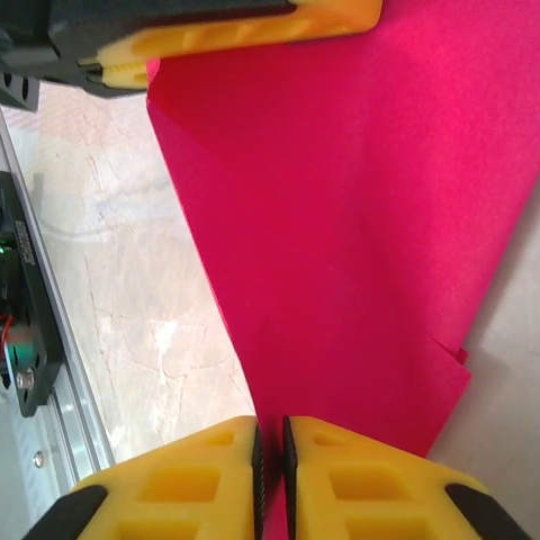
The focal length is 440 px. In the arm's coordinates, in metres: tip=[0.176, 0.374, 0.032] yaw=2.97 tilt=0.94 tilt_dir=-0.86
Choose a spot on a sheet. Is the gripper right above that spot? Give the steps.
Sheet: at (385, 225)
Going straight down, the gripper lands at: (274, 438)
Error right in the image ≈ 0.015 m
Error up in the image ≈ 0.045 m
Image right, in the arm's axes = (cos(yaw), sin(yaw)) = (cos(2.97), sin(2.97)) = (-0.985, 0.171)
Image up, in the arm's axes = (-sin(yaw), cos(yaw)) = (-0.171, -0.985)
Move = error right · image right + error up · image up = 0.015 · (-0.985, 0.171) + 0.045 · (-0.171, -0.985) = (-0.022, -0.042) m
Goal = tip + move = (0.176, 0.374) + (-0.022, -0.042) = (0.154, 0.332) m
Length of the move = √((-0.022)² + (-0.042)²) = 0.047 m
Lined up (within 0.02 m)? 0.047 ≥ 0.02, so no
